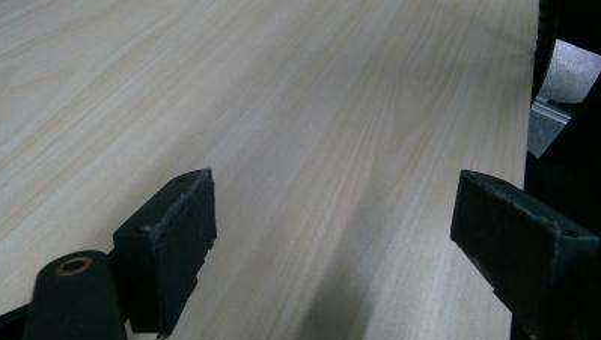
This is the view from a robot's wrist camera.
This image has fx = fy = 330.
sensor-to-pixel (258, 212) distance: 14.3 centimetres.
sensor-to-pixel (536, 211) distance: 7.0 centimetres.
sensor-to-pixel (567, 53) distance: 134.9 centimetres.
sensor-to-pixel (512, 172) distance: 17.5 centimetres.
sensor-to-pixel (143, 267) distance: 6.6 centimetres.
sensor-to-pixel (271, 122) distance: 17.0 centimetres.
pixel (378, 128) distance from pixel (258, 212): 8.2 centimetres.
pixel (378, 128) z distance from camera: 17.8 centimetres.
